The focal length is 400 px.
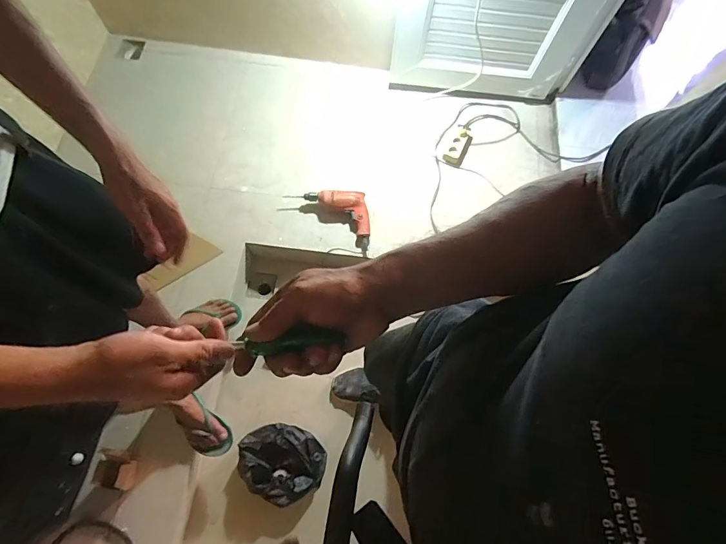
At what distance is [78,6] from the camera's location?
1.557 meters

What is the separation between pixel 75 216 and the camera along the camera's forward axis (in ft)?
2.037

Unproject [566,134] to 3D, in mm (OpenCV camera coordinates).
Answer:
(783, -530, 1551)

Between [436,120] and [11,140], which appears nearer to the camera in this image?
[11,140]

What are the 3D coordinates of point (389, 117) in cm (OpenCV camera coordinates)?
(11.8, -68.2, 178.2)

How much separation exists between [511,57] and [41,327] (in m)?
1.627

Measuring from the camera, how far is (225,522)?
120.4cm

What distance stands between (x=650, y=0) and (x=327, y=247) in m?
1.475

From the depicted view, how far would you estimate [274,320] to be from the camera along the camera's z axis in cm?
36.9

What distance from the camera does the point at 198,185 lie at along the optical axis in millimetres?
1463

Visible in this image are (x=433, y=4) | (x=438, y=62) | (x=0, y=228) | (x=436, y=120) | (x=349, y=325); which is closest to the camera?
(x=349, y=325)

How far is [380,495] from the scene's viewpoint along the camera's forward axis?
1208mm

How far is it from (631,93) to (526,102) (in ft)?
1.437

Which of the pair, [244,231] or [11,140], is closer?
[11,140]

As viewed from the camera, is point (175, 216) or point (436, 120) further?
point (436, 120)

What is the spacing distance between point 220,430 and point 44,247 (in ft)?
2.536

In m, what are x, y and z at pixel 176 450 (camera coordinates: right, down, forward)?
(-0.549, 0.526, 1.185)

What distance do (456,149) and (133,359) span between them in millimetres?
1430

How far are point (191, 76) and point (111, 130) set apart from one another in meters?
1.457

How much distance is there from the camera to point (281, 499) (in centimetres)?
119.1

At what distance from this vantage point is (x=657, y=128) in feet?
0.937

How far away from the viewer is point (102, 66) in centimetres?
172.1

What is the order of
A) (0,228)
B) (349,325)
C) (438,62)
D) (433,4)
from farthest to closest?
(438,62)
(433,4)
(0,228)
(349,325)
